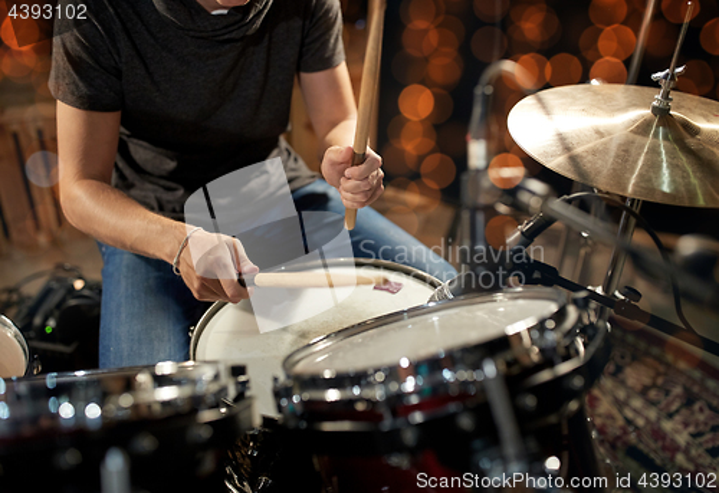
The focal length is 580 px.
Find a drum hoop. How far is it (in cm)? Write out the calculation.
Position in the image: (427, 365)
Edge pixels: (278, 400), (577, 314)
Apparent size = √((577 − 278)² + (400 − 314)²) = 311 px
Actual size ≈ 30.7 cm
Depth = focal length × actual size / apparent size = 580 × 30.7 / 311 = 57.3 cm
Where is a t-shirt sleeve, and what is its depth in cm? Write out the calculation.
Position in the image: (85, 68)
Edge pixels: (69, 20), (99, 109)
Apparent size = √((99 − 69)² + (109 − 20)²) = 94 px
Actual size ≈ 14.6 cm
Depth = focal length × actual size / apparent size = 580 × 14.6 / 94 = 90.1 cm
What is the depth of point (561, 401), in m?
0.615
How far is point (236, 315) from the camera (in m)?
0.853
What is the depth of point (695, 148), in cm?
83.2
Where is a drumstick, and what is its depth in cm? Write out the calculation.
Position in the image: (311, 279)
Edge pixels: (239, 279), (387, 280)
Apparent size = √((387 − 239)² + (280 − 279)²) = 148 px
Actual size ≈ 21.6 cm
Depth = focal length × actual size / apparent size = 580 × 21.6 / 148 = 84.6 cm
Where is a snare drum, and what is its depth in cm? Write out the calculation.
Position in the image: (276, 345)
Edge pixels: (190, 357), (432, 276)
Apparent size = √((432 − 190)² + (357 − 276)²) = 255 px
Actual size ≈ 36.4 cm
Depth = focal length × actual size / apparent size = 580 × 36.4 / 255 = 82.8 cm
